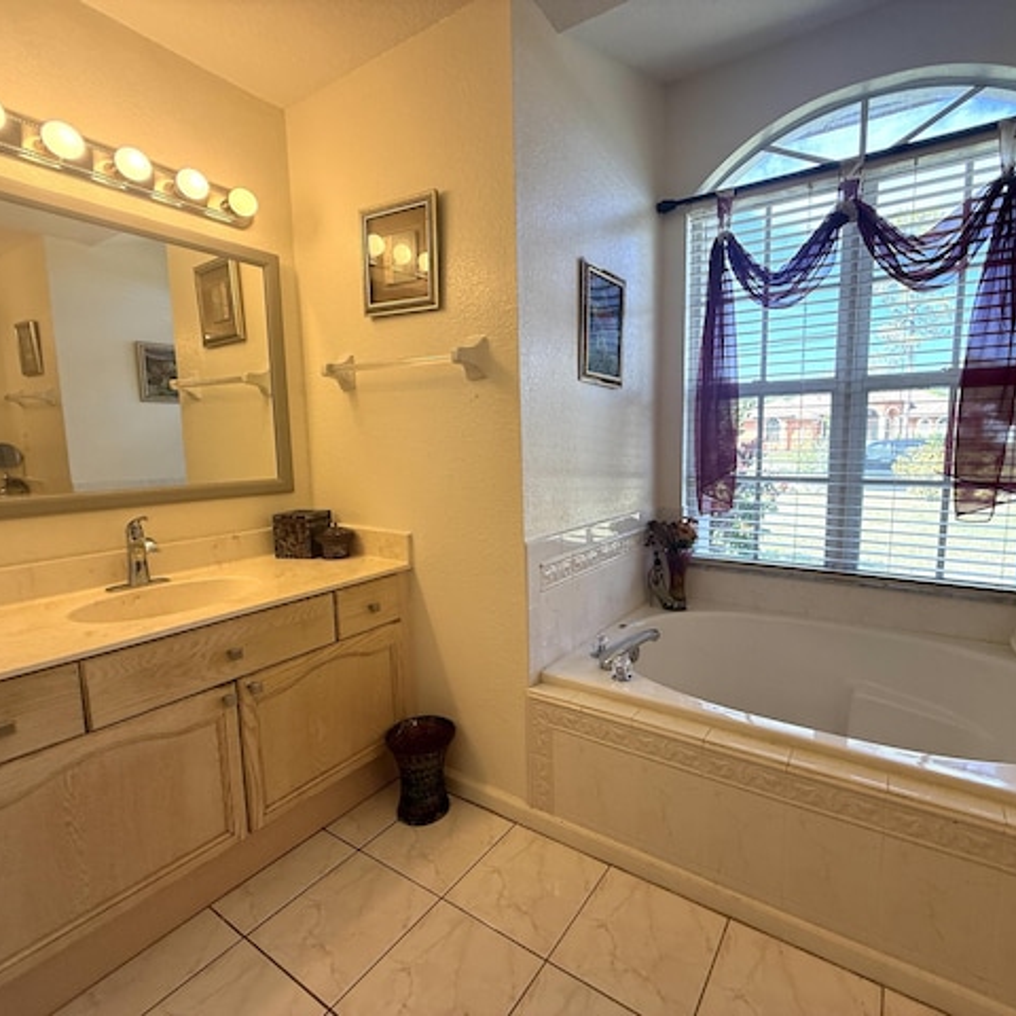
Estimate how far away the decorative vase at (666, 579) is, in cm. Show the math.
Edge pixels: (668, 548), (666, 610)
Real span ≈ 26.7 cm
Span in the image = sqrt((668 - 666)^2 + (610 - 548)^2) = 62 px
Focal length ≈ 550 px
Depth = focal length * real span / span in the image = 550 * 26.7 / 62 = 236.9 cm
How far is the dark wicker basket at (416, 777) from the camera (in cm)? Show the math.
Edge pixels: (420, 715), (420, 826)
Real span ≈ 36.0 cm
Span in the image = 826 - 715 = 111 px
Depth = focal length * real span / span in the image = 550 * 36.0 / 111 = 178.4 cm
